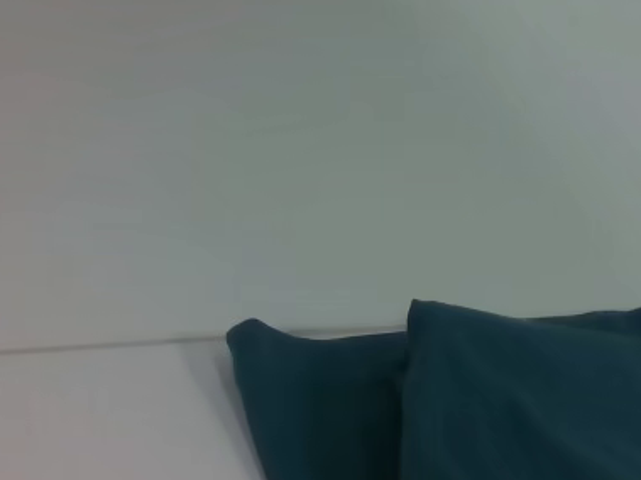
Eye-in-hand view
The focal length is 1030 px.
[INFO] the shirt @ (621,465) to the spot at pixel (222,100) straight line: 263 millimetres.
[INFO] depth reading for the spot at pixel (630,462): 340 millimetres.
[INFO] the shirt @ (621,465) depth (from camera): 338 millimetres.
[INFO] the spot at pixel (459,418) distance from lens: 333 millimetres.
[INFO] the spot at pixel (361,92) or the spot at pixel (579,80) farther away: The spot at pixel (579,80).
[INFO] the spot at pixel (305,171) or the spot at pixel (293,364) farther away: The spot at pixel (305,171).
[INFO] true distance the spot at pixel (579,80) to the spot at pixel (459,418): 356 millimetres.
